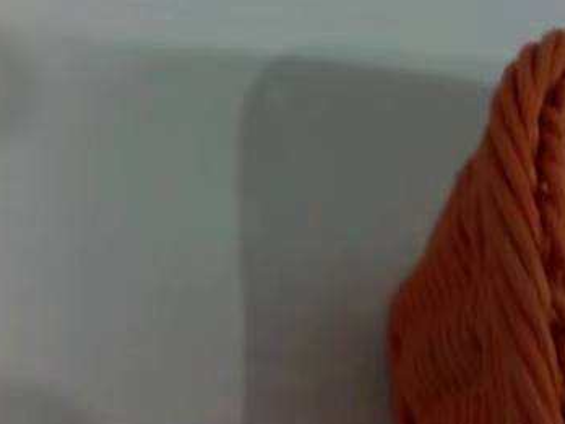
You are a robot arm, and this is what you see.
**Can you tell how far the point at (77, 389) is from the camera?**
About 225 mm

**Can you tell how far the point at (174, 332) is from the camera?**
About 240 mm

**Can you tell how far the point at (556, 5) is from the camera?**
About 343 mm

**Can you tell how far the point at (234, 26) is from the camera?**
About 276 mm

